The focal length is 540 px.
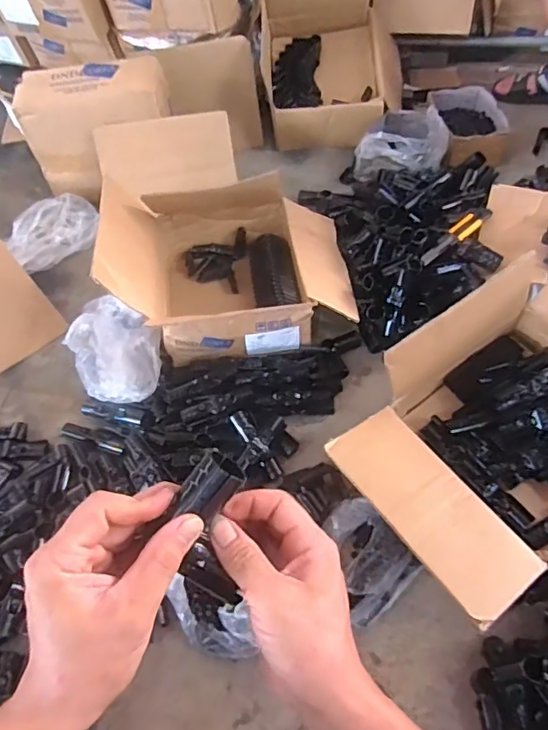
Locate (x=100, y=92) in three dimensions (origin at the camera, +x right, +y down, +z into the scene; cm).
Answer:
(-37.3, -58.8, 117.1)

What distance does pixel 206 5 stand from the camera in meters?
1.225

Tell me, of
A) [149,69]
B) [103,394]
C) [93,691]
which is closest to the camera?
[93,691]

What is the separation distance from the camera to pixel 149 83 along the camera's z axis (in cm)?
117.5

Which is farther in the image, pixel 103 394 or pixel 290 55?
pixel 290 55

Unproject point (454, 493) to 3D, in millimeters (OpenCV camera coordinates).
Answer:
(249, 177, 751)

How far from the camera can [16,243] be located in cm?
123.8

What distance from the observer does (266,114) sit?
1.437 metres

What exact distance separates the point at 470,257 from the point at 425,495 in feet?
1.545

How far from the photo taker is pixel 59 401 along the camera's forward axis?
1.046 metres

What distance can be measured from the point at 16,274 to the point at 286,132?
74.9cm

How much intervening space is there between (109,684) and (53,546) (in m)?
0.084

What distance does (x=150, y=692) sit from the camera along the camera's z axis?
770mm

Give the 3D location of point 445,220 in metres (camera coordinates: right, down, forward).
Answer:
(0.332, -0.280, 1.055)

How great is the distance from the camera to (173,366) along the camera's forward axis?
1025mm

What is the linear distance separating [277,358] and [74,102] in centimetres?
72.4

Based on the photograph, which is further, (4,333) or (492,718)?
(4,333)

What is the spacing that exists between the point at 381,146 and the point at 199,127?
1.361 ft

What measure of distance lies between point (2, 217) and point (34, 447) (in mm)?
657

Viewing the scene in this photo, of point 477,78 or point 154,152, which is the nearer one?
point 154,152

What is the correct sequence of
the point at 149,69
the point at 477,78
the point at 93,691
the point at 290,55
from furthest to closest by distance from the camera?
the point at 477,78 → the point at 290,55 → the point at 149,69 → the point at 93,691

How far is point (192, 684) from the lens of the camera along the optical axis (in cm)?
77.0

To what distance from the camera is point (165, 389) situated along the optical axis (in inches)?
38.28
